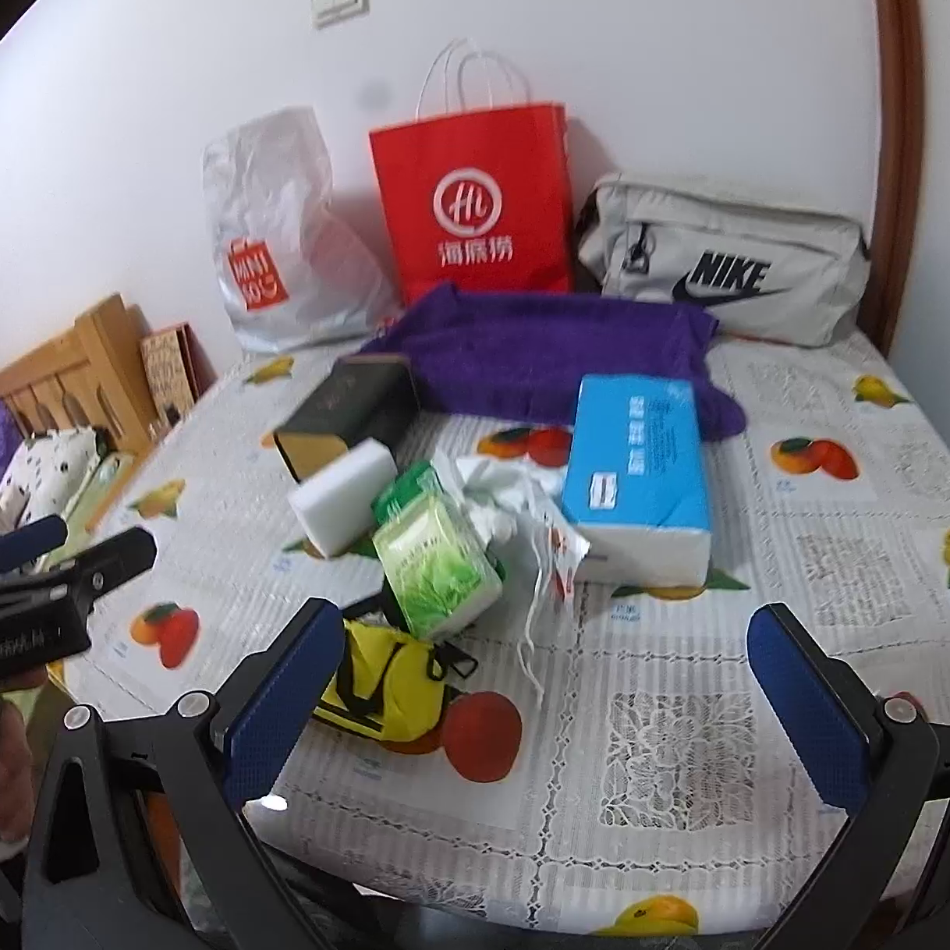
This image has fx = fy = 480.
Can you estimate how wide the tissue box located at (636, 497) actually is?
Probably around 83 mm.
